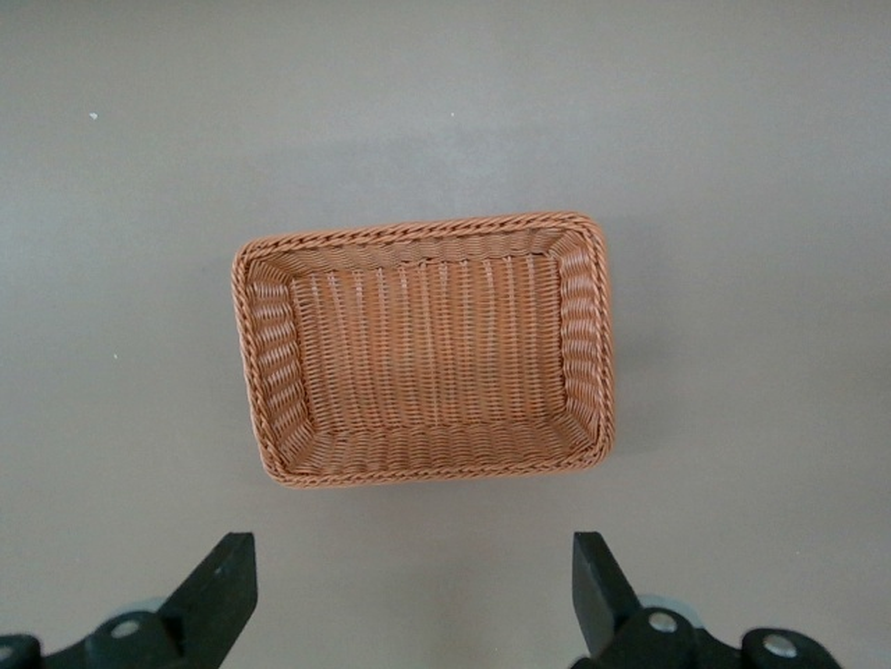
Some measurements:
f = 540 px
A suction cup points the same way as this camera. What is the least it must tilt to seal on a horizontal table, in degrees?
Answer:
9
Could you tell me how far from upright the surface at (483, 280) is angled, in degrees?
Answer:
89
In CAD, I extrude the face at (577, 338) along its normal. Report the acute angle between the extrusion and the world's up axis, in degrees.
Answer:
64
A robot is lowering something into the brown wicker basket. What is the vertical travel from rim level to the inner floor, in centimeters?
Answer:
5.7
